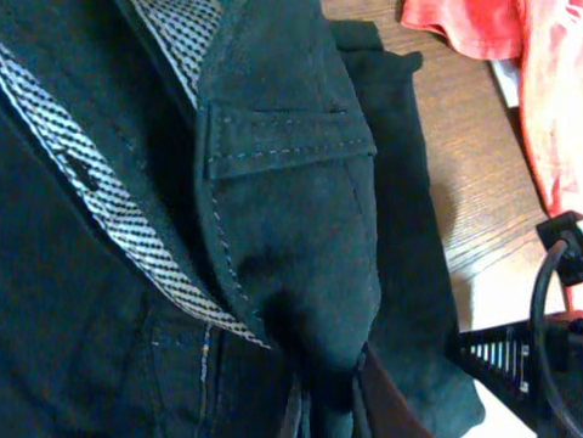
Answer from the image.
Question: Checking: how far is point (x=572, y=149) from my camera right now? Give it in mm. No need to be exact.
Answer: 330

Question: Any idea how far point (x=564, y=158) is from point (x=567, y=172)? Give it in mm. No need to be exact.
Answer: 13

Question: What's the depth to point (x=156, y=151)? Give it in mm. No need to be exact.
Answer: 95

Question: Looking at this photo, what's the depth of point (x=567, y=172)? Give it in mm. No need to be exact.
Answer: 328

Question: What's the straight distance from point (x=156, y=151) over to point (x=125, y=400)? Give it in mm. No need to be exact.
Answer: 176

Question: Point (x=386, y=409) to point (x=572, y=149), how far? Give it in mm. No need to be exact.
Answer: 372

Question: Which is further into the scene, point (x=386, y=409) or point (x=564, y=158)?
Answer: point (x=564, y=158)

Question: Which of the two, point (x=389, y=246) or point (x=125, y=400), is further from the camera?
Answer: point (x=389, y=246)

